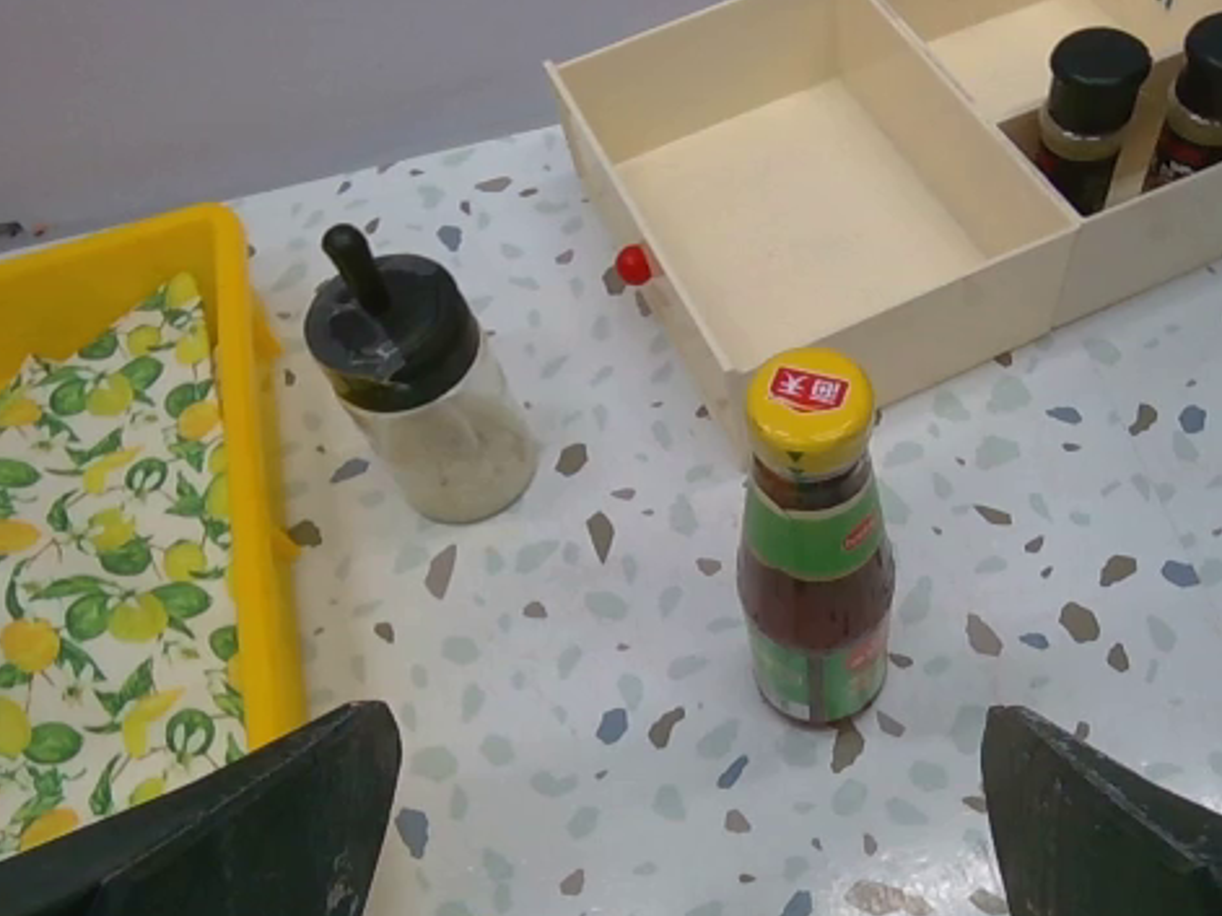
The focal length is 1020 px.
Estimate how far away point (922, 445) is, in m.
0.47
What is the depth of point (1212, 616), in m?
0.42
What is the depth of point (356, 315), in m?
0.38
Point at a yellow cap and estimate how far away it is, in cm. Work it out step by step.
Pixel: (810, 406)
Endpoints: (810, 349), (810, 478)
Apparent size = 478 − 349 = 129 px
Physical size ≈ 3.4 cm
Distance = focal length × physical size ÷ apparent size = 1020 × 3.4 ÷ 129 = 26.9 cm
